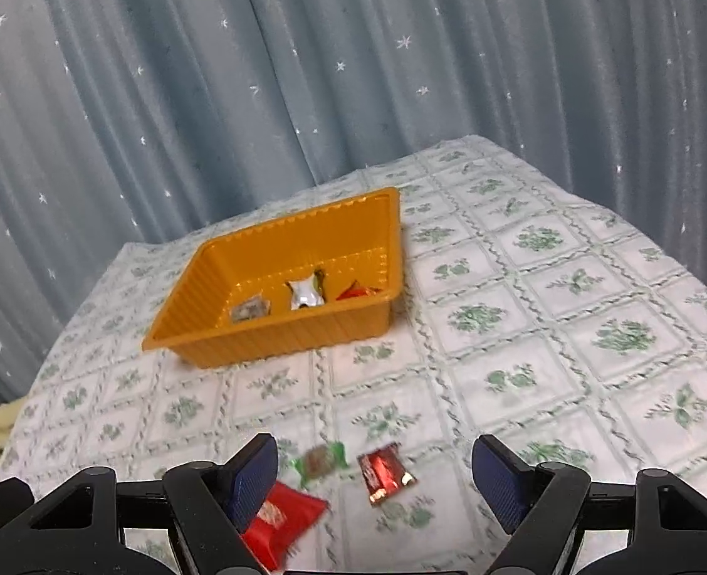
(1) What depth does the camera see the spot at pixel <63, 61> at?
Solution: About 73.3 cm
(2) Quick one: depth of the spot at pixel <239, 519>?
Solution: About 9.4 cm
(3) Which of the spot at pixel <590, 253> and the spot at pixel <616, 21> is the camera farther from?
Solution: The spot at pixel <616, 21>
